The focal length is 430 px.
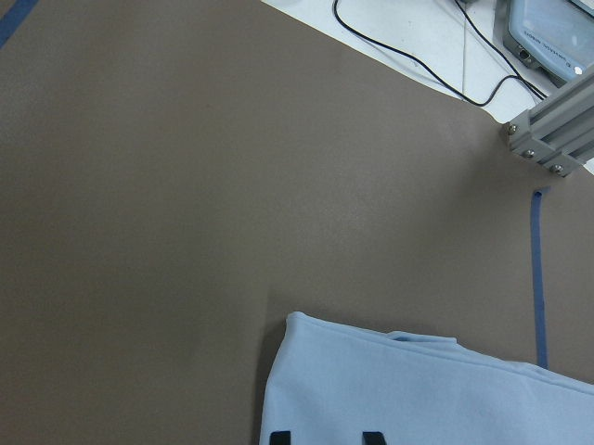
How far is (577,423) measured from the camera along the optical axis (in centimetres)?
29.7

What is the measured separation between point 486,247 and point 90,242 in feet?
0.889

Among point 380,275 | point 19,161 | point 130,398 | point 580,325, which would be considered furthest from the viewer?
point 580,325

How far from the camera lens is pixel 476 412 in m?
0.268

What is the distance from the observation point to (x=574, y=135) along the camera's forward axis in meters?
0.347

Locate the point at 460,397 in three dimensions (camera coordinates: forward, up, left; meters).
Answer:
(0.268, -0.107, -0.101)

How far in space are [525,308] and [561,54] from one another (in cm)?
52.0

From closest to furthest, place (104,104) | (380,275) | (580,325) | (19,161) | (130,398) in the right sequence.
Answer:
(130,398) → (19,161) → (104,104) → (380,275) → (580,325)

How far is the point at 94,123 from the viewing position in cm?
24.3

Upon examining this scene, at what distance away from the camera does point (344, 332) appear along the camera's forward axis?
0.253 m

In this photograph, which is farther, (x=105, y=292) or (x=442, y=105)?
(x=442, y=105)

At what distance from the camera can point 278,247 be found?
0.259m

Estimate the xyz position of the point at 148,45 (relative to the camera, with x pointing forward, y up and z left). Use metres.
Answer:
(0.277, 0.115, 0.096)

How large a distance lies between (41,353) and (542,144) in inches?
15.01

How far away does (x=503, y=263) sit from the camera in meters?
0.327

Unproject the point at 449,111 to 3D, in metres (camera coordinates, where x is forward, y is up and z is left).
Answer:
(0.371, 0.097, -0.131)

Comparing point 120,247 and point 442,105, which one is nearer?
point 120,247

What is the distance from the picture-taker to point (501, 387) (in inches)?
11.12

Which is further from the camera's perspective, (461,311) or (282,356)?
(461,311)

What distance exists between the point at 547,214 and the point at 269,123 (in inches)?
9.95

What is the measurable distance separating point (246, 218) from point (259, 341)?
0.072m

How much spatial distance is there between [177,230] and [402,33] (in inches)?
18.17

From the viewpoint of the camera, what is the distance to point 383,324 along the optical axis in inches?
10.50
